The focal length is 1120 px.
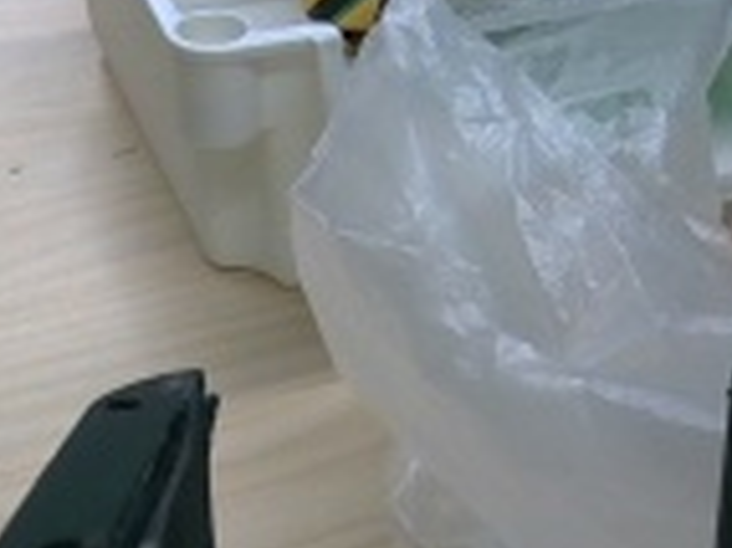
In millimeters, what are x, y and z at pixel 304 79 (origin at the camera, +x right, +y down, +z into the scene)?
(-13, -42, 247)

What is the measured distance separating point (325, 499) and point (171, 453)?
0.16m

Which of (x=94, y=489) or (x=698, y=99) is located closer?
(x=94, y=489)

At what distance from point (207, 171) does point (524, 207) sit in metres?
0.12

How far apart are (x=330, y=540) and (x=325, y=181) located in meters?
0.10

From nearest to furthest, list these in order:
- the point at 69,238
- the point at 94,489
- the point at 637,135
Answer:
1. the point at 94,489
2. the point at 637,135
3. the point at 69,238

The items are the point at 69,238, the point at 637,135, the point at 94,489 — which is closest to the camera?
the point at 94,489

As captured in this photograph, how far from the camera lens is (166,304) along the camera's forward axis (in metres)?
0.30

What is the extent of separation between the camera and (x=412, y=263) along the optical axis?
16.0cm

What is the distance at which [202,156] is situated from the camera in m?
0.27

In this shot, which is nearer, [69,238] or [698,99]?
[698,99]

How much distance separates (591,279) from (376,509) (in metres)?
0.10

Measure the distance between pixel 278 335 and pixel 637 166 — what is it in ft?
0.40

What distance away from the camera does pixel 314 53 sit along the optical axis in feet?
0.80

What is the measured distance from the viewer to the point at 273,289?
304mm

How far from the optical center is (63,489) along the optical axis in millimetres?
80

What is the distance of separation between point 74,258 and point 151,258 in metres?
0.02

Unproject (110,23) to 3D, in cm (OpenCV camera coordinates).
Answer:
(-7.5, -7.3, 33.6)

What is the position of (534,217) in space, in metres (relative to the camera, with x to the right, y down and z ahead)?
(0.026, -0.008, 0.173)

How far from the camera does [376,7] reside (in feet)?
1.24

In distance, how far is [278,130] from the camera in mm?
257

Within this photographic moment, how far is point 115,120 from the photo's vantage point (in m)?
0.37

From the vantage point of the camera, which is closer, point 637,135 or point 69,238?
point 637,135
